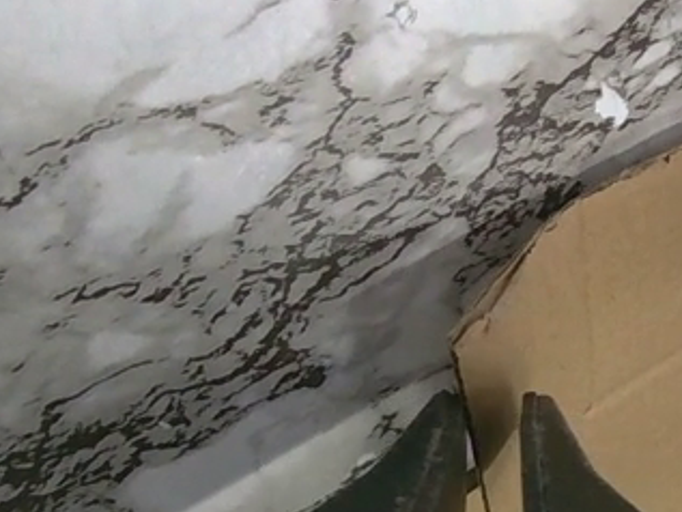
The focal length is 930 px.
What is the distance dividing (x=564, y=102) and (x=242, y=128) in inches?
2.20

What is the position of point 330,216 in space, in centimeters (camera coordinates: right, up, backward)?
(-0.1, 0.6, -14.0)

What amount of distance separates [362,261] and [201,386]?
3.0 centimetres

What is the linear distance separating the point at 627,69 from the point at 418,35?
44mm

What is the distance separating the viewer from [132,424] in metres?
0.137

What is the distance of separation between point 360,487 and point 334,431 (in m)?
0.051

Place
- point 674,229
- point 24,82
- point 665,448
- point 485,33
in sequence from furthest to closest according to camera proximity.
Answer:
point 665,448 > point 674,229 > point 485,33 > point 24,82

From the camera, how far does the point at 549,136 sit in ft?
0.505

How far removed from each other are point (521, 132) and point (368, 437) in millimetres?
57

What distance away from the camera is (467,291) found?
15.8 centimetres

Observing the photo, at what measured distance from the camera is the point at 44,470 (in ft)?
0.438

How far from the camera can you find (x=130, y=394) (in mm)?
136

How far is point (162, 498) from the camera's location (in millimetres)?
144

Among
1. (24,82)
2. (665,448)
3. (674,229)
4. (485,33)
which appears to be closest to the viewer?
(24,82)

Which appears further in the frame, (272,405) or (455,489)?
(272,405)

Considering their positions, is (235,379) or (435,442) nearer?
(435,442)

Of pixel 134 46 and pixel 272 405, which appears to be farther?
pixel 272 405

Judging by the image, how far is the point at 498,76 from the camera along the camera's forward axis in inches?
5.68

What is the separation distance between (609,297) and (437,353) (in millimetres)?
38

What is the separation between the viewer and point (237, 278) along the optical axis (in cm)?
13.6

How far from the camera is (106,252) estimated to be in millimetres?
126

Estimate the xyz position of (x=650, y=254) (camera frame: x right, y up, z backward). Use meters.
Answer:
(0.060, 0.000, -0.174)

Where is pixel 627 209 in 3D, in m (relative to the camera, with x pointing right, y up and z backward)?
(0.052, 0.009, -0.166)
